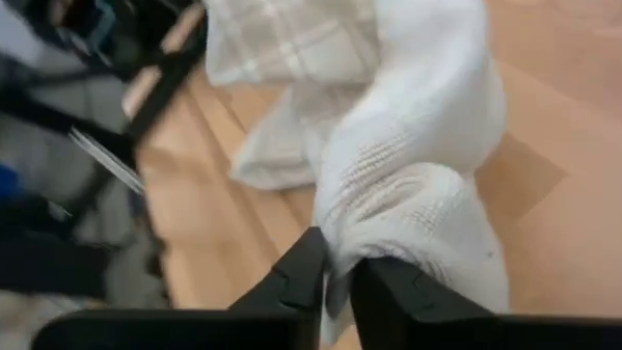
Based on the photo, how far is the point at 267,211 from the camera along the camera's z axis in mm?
404

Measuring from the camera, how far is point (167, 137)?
61.6cm

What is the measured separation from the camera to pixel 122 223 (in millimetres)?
2582

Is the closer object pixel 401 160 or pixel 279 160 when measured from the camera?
pixel 401 160

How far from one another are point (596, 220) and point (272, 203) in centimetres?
29.7

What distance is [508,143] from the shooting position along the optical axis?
271 millimetres

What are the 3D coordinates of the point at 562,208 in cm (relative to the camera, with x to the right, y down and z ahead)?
(17.7, 2.3, 23.7)

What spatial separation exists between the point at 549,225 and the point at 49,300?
2581 millimetres

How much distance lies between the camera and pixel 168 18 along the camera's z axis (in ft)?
8.534

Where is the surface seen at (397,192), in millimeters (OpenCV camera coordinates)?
(25, 5, 99)

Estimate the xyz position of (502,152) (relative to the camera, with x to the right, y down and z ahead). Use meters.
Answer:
(0.153, -0.018, 0.271)

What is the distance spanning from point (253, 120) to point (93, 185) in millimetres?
471

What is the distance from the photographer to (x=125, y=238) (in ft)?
8.110

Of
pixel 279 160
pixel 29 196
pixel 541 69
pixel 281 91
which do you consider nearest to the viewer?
pixel 541 69

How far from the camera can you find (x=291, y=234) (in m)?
0.371

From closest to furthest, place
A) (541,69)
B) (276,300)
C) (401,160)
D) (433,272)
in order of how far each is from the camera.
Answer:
(276,300) → (433,272) → (401,160) → (541,69)

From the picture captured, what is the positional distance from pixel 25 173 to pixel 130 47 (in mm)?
2685

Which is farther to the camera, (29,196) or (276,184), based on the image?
(29,196)

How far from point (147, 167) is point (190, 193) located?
0.171 m

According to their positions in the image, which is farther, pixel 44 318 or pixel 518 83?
pixel 44 318

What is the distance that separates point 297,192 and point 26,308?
2.337 metres

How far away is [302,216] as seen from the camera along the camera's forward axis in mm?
369

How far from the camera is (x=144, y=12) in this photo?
2506mm
